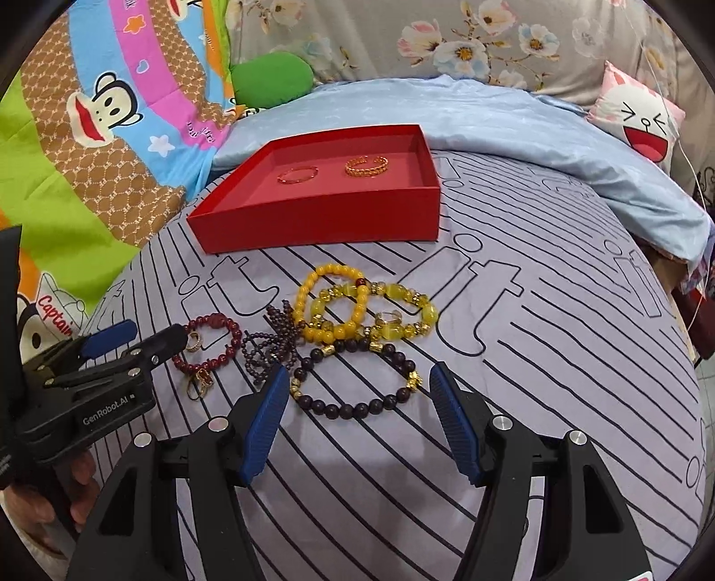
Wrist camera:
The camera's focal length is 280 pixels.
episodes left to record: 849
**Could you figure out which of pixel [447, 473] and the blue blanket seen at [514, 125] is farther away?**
blue blanket seen at [514, 125]

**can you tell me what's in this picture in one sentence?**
several beaded bracelets and an open red box with gold-colored bangles in it sit on a striped bed sheet, with black and blue grippers in the foreground and pillows and a colorful cartoon fabric behind.

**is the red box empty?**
no, there are gold-colored bangles in it.

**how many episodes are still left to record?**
849 episodes

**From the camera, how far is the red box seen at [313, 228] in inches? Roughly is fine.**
9

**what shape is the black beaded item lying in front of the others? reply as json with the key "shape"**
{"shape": "ring"}

